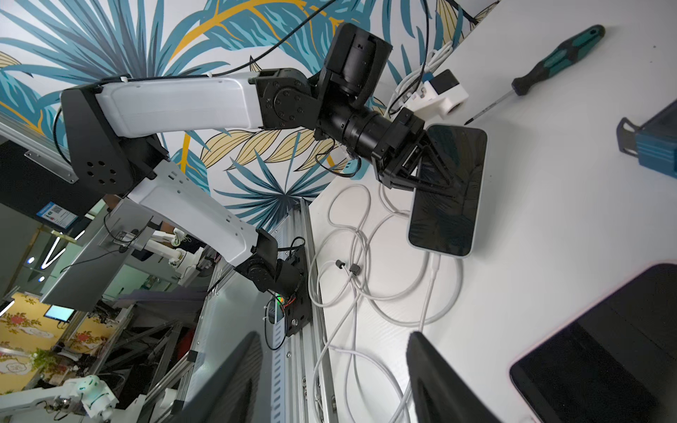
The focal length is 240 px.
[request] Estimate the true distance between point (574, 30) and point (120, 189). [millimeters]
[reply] 684 millimetres
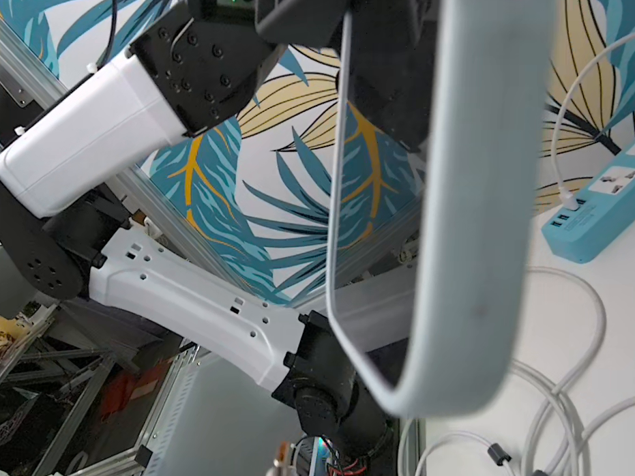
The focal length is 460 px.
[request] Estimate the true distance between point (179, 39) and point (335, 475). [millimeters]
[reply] 412 millimetres
